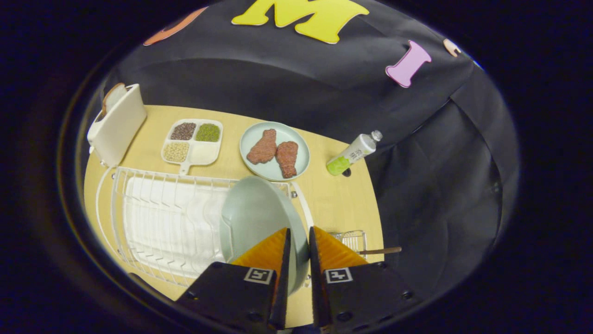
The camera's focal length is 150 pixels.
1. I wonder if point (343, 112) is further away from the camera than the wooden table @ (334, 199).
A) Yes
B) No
A) Yes
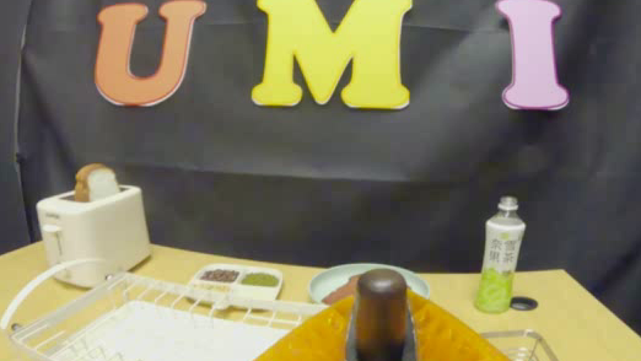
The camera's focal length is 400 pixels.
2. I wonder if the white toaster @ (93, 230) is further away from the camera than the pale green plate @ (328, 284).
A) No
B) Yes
A) No
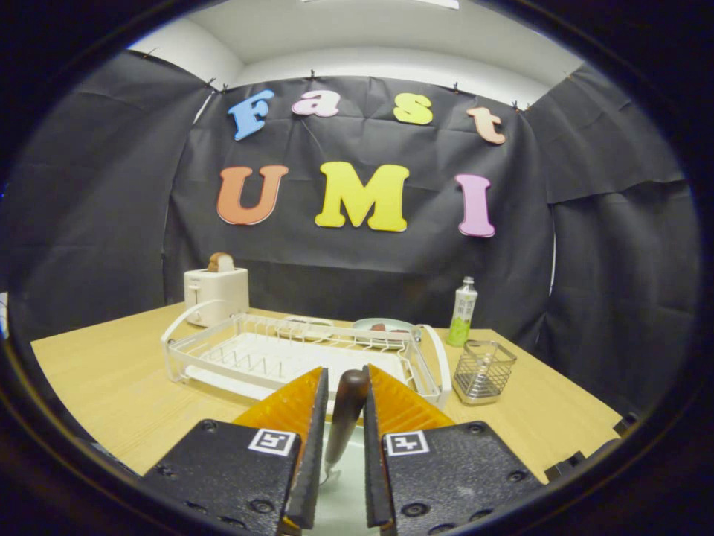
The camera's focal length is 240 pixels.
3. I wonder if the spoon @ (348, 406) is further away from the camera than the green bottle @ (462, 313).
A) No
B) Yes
A) No
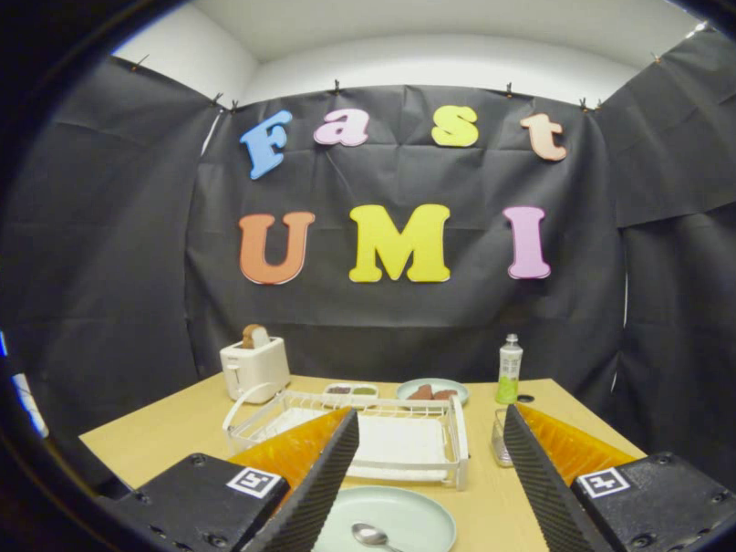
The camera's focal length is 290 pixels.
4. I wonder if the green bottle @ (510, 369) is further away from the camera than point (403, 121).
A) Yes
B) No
B) No
